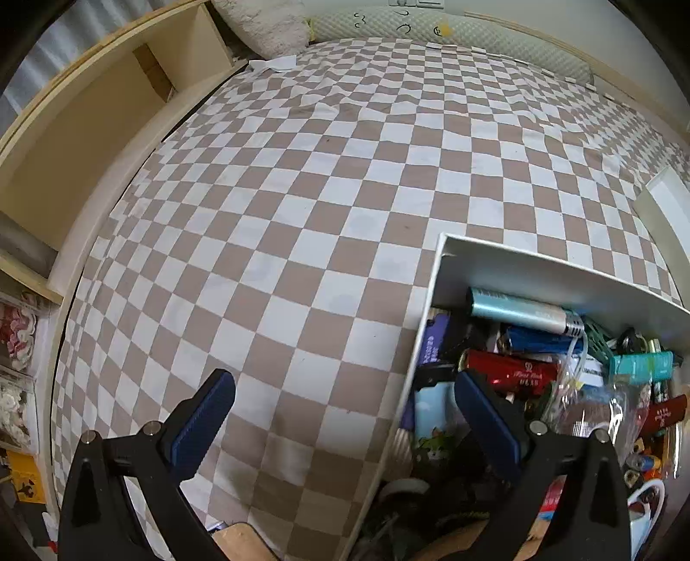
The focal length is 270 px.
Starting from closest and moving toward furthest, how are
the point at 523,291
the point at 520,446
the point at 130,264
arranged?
1. the point at 520,446
2. the point at 523,291
3. the point at 130,264

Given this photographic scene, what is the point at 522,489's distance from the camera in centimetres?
3.9

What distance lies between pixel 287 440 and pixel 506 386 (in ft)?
0.55

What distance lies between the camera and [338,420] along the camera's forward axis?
0.19 metres

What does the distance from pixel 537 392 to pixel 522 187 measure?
0.24m

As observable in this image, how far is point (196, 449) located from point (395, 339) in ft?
0.56

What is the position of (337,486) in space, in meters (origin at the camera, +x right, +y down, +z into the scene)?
(-0.004, 0.151, 0.171)

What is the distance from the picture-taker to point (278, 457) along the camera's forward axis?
184 millimetres

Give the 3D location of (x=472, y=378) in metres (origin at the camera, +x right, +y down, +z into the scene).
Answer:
(0.053, 0.034, 0.095)

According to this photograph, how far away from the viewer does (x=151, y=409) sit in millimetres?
203

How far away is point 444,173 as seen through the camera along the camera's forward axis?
26.1cm

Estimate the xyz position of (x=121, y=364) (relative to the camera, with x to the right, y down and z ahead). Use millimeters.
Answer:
(-259, 81, 223)

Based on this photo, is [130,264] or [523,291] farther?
[130,264]

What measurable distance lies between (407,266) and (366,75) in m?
0.43

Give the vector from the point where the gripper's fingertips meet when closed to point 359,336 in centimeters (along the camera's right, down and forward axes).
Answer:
(1.4, -0.1, 8.6)

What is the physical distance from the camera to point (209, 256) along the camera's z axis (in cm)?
26.6

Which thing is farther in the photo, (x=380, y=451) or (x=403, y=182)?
(x=403, y=182)

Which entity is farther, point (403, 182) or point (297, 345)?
point (403, 182)

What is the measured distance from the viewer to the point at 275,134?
0.33 metres

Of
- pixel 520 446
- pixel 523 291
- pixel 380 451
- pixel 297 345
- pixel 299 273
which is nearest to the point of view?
pixel 520 446

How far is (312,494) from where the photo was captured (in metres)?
0.17

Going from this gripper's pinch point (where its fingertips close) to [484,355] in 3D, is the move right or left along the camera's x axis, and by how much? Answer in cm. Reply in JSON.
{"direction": "right", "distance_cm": 7.5}

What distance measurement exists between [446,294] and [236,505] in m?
0.24

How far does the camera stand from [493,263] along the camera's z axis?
11.7 centimetres

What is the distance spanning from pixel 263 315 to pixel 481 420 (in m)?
0.20

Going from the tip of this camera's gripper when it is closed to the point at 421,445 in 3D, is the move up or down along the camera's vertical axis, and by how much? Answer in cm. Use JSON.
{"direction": "down", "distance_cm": 4.9}

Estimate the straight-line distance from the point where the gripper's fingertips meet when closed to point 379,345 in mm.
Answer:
87
